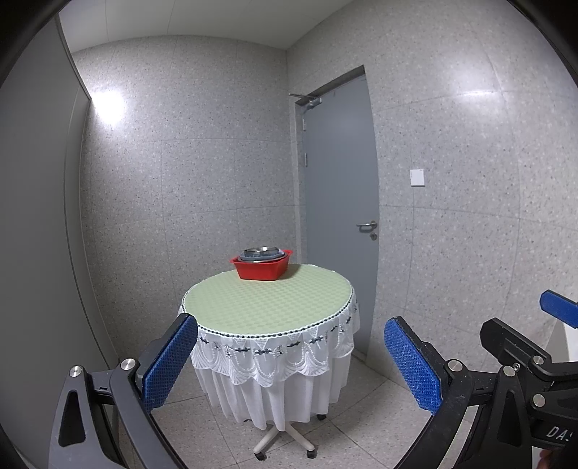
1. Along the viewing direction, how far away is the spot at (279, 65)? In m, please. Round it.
Depth: 1.8 m.
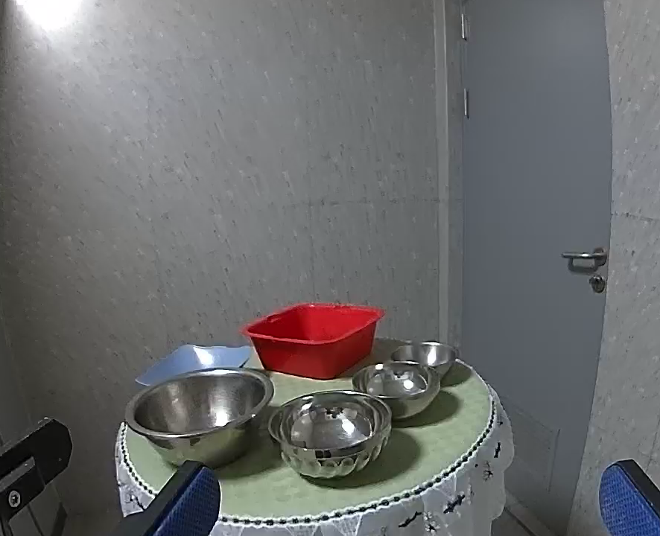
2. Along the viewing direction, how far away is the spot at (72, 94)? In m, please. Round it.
Depth: 1.5 m.
